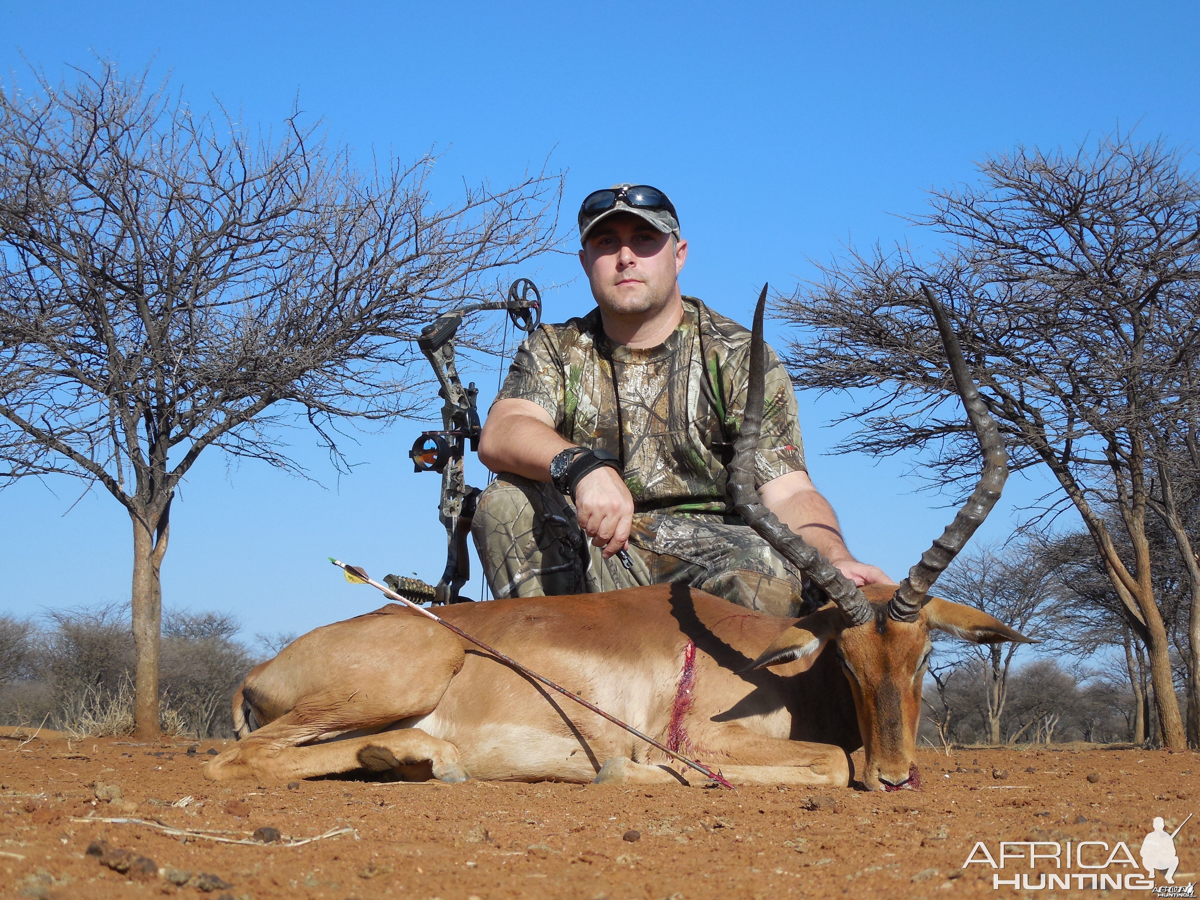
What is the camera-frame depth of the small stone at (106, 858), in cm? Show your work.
Edge pixels: (87, 847), (131, 864)
Physical span across the line of sight ≈ 10.4 cm
Apparent span = √((131 − 87)² + (864 − 847)²) = 47 px
Focal length ≈ 1130 px
Depth = focal length × physical span / apparent span = 1130 × 10.4 / 47 = 250.0 cm
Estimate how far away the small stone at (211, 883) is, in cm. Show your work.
Edge pixels: (189, 880), (230, 887)
Physical span across the line of sight ≈ 8.9 cm
Apparent span = √((230 − 189)² + (887 − 880)²) = 42 px
Depth = focal length × physical span / apparent span = 1130 × 8.9 / 42 = 239.5 cm
